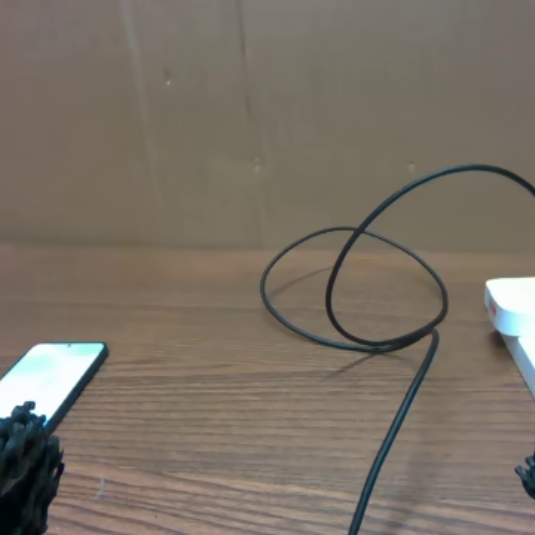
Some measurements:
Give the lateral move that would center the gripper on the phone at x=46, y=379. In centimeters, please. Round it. left: 22
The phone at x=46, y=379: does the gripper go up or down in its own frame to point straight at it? down
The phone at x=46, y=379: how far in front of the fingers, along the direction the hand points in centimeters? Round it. 25
